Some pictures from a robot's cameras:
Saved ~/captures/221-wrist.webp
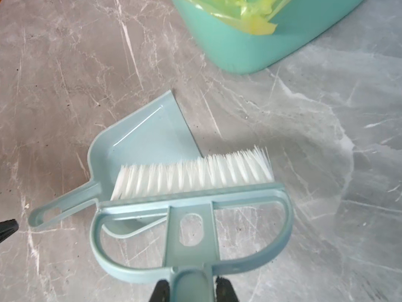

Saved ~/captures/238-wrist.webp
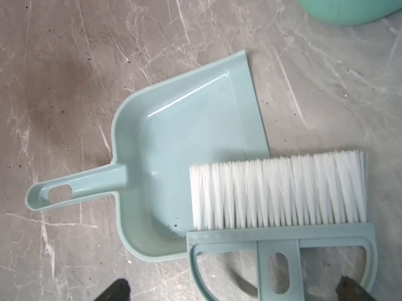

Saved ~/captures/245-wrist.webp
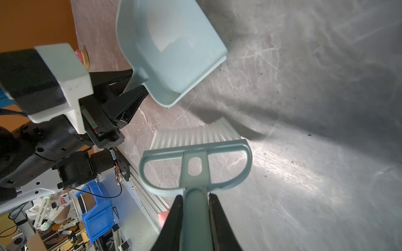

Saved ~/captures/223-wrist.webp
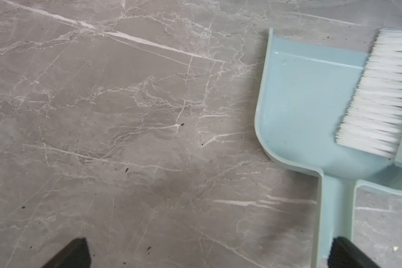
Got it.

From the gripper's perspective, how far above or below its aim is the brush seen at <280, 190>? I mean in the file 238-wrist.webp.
5 mm up
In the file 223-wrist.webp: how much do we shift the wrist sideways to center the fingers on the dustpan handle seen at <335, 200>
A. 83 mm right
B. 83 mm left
A. 83 mm right
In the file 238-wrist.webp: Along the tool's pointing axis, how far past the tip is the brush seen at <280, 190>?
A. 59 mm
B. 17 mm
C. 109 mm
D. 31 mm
A. 59 mm
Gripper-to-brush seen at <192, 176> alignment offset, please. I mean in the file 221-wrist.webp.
2 mm right, 7 mm up
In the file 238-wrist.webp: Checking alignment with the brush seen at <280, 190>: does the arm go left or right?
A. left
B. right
B. right
